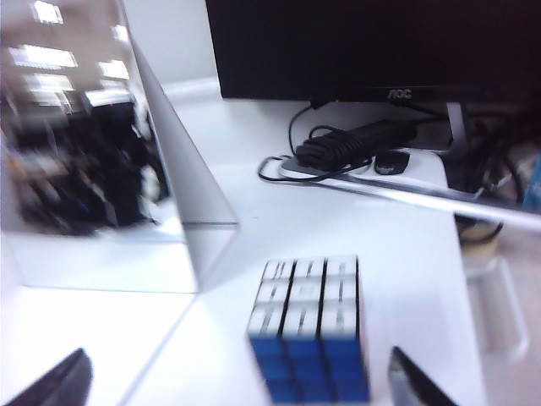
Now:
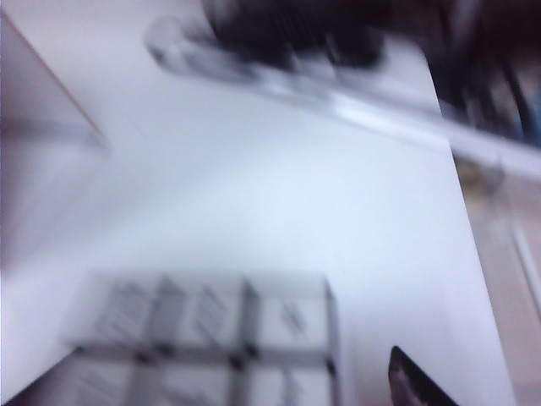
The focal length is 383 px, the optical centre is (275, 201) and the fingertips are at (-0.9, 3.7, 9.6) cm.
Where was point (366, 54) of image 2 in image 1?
[400, 166]
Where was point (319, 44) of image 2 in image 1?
[368, 162]
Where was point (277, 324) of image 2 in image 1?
[336, 268]
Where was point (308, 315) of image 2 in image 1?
[348, 265]
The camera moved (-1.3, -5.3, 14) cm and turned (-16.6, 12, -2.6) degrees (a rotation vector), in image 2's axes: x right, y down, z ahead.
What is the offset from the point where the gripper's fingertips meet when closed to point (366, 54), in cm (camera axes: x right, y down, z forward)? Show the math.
Match in image 1: (400, 166)
Lens distortion: small
Without the rotation = (400, 166) rotated by (16.6, -12, 2.6) degrees = (325, 56)
Disparity in x = 325 - 366 = -41 px
Pixels from centre = 325 - 275 = 50 px
Depth = (focal length * move right - pixels from centre * move ahead) / disparity = (383 * (-1.3) - 50 * 14) / (-41) = (-497.9 - 700) / (-41) = -1197.9 / (-41) = 29.2 cm
Right of the camera = (x - centre x) * depth / focal length = (366 - 275) * 29.2 / 383 = 6.9 cm
Down from the camera = (y - centre y) * depth / focal length = (54 - 201) * 29.2 / 383 = -11.2 cm
Offset = (right, down, depth) - fingertips = (6.9, -11.2, 29.2) - (-0.9, 3.7, 9.6) = (7.8, -14.9, 19.6) cm
Would closing now pinch that exact spot? no
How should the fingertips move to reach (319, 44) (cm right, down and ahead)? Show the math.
Match in image 1: (368, 162)
Lens distortion: small
Without the rotation = (368, 162) rotated by (16.6, -12, 2.6) degrees = (294, 48)
Disparity in x = 294 - 319 = -25 px
Pixels from centre = 294 - 275 = 19 px
Depth = (focal length * move right - pixels from centre * move ahead) / disparity = (383 * (-1.3) - 19 * 14) / (-25) = (-497.9 - 266) / (-25) = -763.9 / (-25) = 30.6 cm
Right of the camera = (x - centre x) * depth / focal length = (319 - 275) * 30.6 / 383 = 3.5 cm
Down from the camera = (y - centre y) * depth / focal length = (44 - 201) * 30.6 / 383 = -12.5 cm
Offset = (right, down, depth) - fingertips = (3.5, -12.5, 30.6) - (-0.9, 3.7, 9.6) = (4.4, -16.2, 21.0) cm
Would closing now pinch that exact spot? no
